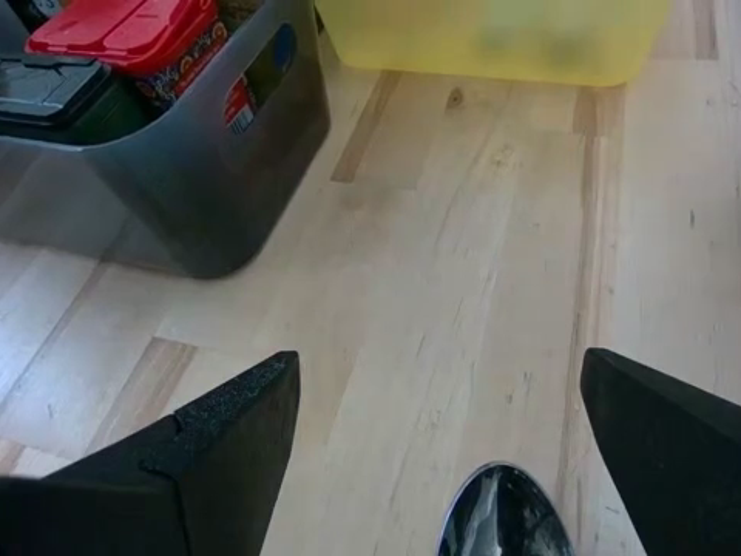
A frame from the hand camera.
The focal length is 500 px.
[request] If the camera rolled a half turn around its lens axis, which side of the image would the red lid be on, left or right?
[reply] Right.
[request] If the goal is to get the red lid nearer the photo's vertical midline, should I tap its left or right side?
[reply] Left.
